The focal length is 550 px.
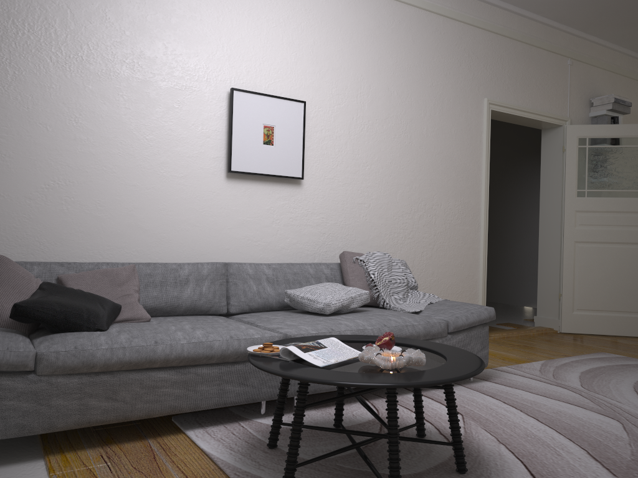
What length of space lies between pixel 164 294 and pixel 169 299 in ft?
0.12

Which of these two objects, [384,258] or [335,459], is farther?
[384,258]

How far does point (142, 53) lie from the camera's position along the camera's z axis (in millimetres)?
3475

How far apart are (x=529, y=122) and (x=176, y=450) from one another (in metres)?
4.76

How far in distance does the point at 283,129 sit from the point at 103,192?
50.9 inches

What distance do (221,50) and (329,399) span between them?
2.64 metres

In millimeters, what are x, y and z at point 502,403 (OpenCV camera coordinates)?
(906, 921, 3096)

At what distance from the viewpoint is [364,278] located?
380 cm

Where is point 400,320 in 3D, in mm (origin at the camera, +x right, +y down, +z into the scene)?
(351, 477, 3239)

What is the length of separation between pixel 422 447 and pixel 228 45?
2864 millimetres

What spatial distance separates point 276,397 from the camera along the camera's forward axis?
2.74 m

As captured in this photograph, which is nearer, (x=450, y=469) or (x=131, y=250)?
(x=450, y=469)

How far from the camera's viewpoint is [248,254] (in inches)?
153

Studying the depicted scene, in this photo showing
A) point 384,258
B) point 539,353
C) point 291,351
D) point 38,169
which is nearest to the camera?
point 291,351

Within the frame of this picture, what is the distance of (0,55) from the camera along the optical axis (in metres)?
3.06

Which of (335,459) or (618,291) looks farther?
(618,291)

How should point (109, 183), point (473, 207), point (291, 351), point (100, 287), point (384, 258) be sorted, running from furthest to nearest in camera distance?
1. point (473, 207)
2. point (384, 258)
3. point (109, 183)
4. point (100, 287)
5. point (291, 351)

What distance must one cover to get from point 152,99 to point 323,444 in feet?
7.81

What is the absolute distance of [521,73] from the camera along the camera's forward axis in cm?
544

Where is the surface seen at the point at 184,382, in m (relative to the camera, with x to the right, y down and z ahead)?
(-0.70, 0.64, 2.48)

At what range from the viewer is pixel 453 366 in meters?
2.05

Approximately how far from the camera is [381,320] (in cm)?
319

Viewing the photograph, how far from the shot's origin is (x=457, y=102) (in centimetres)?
496
